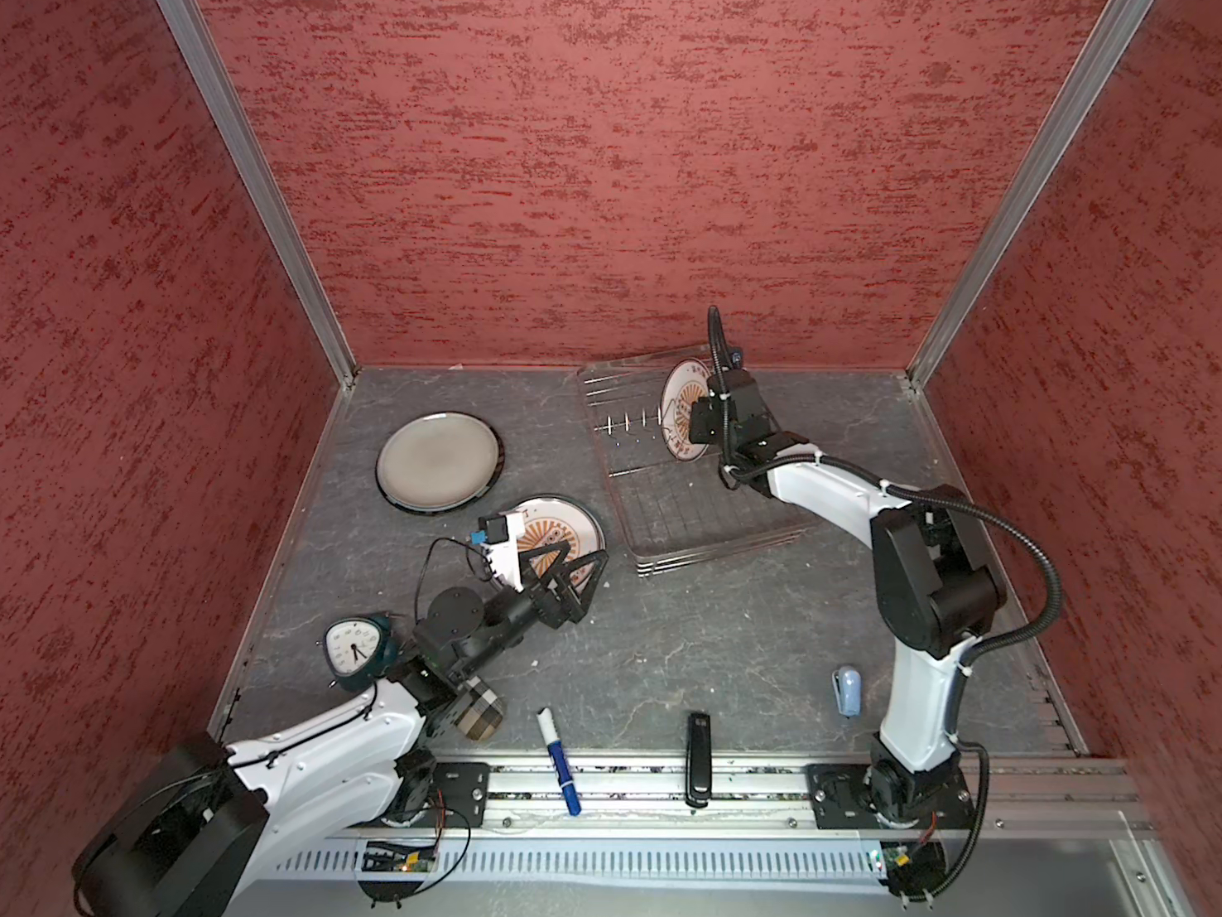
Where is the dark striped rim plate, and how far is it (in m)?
(434, 463), 1.055 m
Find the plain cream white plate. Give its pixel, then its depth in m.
(435, 462), 1.057 m
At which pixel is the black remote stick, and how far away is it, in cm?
(698, 727), 78.3 cm
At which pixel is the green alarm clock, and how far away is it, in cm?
(361, 649), 83.3 cm
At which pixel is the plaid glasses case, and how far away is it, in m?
(480, 716), 0.784 m
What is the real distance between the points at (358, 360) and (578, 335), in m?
0.480
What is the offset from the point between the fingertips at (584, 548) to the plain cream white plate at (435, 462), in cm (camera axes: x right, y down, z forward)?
-27.3, -9.4, 28.5
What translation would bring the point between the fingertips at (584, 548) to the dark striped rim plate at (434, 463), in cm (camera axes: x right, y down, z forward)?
-27.6, -9.3, 28.3
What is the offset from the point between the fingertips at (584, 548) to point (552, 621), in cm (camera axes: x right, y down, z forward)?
-3.4, 6.8, -8.1
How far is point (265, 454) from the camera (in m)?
0.993
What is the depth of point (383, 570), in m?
0.955
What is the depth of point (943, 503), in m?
0.564
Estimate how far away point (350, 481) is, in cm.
106.9
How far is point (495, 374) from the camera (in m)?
1.245
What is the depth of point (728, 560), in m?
0.966
